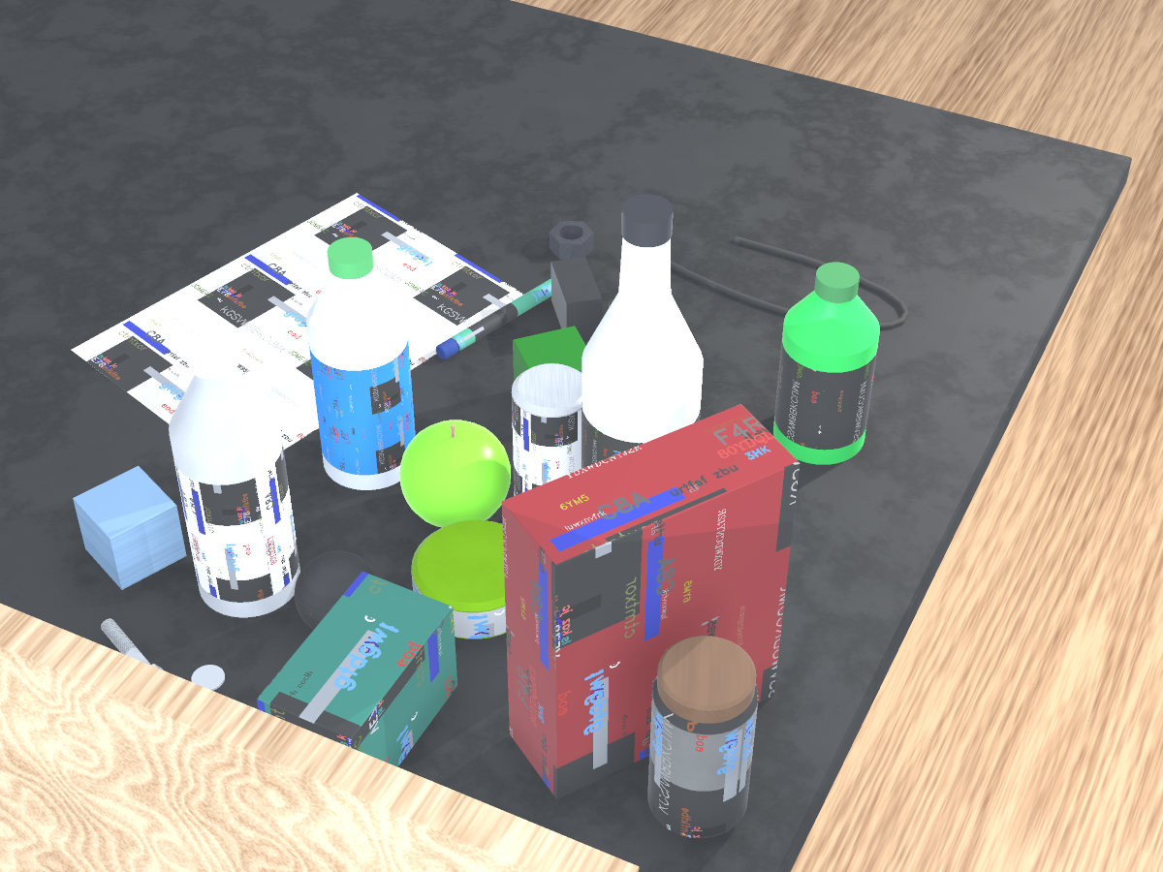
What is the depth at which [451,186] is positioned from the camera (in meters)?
1.64

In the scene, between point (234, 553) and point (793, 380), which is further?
point (793, 380)

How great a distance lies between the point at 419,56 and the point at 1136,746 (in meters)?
1.02

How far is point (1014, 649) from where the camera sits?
6.763 ft

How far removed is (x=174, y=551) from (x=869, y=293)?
0.60m

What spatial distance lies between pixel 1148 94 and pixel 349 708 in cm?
217.6

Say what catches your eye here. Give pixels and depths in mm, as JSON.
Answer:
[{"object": "can", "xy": [465, 576], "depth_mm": 1246}, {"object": "nut", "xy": [571, 239], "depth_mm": 1555}]

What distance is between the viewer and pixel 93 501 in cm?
127.5

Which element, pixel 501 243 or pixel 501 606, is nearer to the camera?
pixel 501 606

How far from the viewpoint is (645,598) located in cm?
107.7

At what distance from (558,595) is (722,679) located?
0.11 m

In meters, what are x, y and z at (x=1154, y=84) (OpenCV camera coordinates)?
(0.893, -0.547, 2.927)

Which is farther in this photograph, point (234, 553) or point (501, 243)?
point (501, 243)

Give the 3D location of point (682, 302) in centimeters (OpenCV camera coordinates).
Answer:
(8.2, -10.8, 152.1)

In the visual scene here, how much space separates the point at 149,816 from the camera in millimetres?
859

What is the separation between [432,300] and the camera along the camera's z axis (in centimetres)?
152.1

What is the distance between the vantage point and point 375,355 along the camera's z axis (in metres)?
1.28

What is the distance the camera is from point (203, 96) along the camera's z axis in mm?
1748
